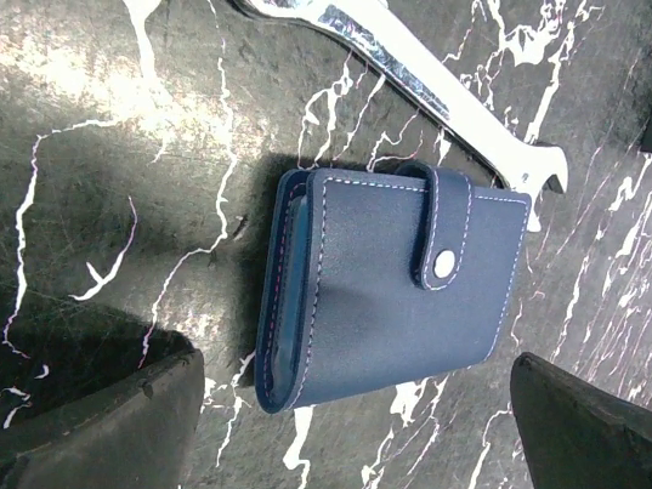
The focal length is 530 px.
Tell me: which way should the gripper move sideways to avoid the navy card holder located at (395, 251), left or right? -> Left
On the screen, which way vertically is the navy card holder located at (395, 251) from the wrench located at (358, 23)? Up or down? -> Down
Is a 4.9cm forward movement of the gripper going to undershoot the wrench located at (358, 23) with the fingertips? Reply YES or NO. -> YES
